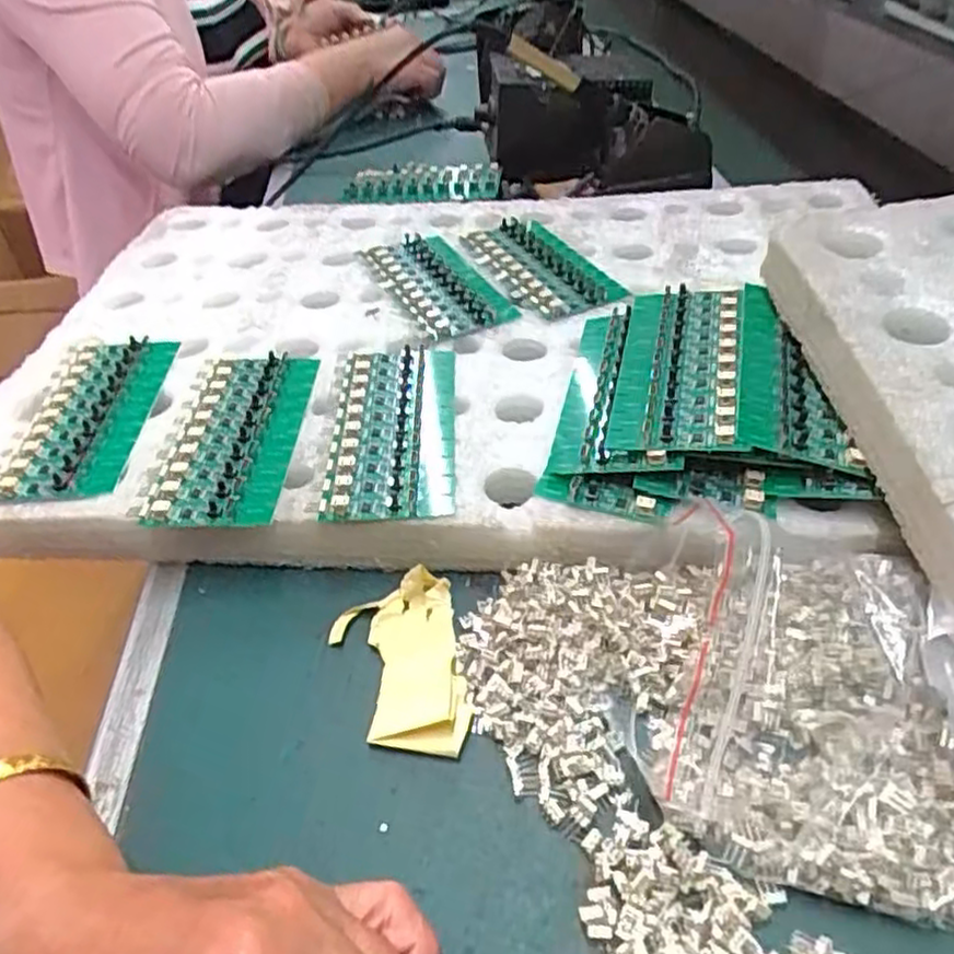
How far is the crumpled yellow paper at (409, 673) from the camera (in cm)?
32.3
